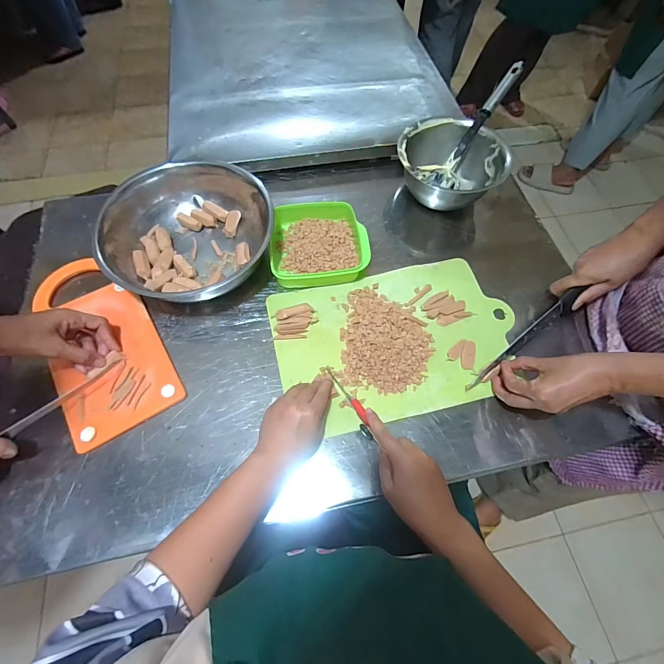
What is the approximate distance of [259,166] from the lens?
60.9 cm

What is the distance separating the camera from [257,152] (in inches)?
24.44

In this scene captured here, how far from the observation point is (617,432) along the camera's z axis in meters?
0.47

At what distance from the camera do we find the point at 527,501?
82.5 cm

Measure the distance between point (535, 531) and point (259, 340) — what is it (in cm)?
106.4

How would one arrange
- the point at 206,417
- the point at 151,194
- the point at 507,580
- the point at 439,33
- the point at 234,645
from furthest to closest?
the point at 439,33 → the point at 151,194 → the point at 206,417 → the point at 507,580 → the point at 234,645

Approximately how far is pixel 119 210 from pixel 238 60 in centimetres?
50.5

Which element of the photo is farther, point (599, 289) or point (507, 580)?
point (599, 289)

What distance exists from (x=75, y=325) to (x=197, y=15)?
91.1 cm

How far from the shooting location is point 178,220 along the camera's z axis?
578mm

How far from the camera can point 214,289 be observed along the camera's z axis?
0.50 meters

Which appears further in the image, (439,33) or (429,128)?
(439,33)

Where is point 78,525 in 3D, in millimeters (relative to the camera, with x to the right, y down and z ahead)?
(-297, 227, 388)

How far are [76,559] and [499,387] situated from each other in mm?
560

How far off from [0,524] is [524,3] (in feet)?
7.65

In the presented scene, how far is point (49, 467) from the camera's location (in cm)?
41.6

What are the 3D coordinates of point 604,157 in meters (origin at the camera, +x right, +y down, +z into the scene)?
(1.315, -0.842, 1.598)

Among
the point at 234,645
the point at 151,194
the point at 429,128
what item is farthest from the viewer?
the point at 429,128

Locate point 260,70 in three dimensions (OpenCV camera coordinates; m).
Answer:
(-0.156, -0.571, 0.721)

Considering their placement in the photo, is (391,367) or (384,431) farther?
(391,367)

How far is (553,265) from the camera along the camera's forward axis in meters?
0.56

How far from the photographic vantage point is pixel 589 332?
20.44 inches

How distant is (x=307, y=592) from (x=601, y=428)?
1.537ft
